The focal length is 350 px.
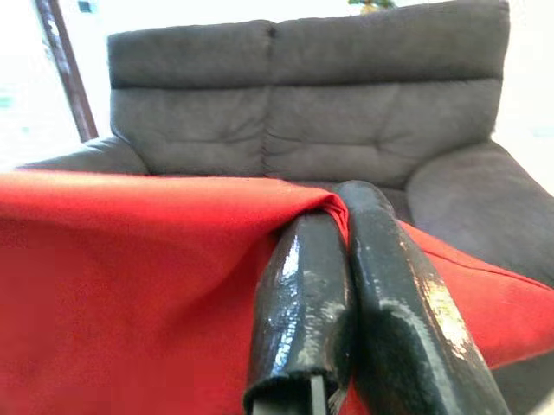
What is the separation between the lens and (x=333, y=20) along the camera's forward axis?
95.8cm

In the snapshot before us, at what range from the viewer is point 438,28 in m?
0.885

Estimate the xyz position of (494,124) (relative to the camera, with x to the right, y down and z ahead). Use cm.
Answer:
(58.6, -21.2, 94.6)

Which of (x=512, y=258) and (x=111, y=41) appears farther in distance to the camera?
(x=111, y=41)

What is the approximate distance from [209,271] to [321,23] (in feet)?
3.374

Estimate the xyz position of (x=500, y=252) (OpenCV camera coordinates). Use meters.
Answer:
(0.356, 0.081, 0.559)

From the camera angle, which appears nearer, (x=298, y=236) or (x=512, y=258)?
(x=298, y=236)

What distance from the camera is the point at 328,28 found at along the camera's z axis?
3.141ft

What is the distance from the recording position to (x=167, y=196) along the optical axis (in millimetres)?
80

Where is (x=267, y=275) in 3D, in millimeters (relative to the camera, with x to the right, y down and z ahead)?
(-2, 13, 62)

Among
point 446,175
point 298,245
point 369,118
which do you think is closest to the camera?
point 298,245

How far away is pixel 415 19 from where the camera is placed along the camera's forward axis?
895 mm

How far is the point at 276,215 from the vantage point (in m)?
0.072

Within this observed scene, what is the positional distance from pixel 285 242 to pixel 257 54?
1.089 meters

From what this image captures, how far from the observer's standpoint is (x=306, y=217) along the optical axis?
7.0 centimetres

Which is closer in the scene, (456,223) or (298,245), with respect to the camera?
(298,245)

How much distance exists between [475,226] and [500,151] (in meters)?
0.384

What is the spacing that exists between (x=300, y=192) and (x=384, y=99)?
97.7cm

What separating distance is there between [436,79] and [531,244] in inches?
21.53

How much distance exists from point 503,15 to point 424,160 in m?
0.394

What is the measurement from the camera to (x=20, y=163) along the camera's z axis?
98.2cm

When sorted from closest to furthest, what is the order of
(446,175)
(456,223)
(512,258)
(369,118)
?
1. (512,258)
2. (456,223)
3. (446,175)
4. (369,118)

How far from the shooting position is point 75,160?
1.031 meters
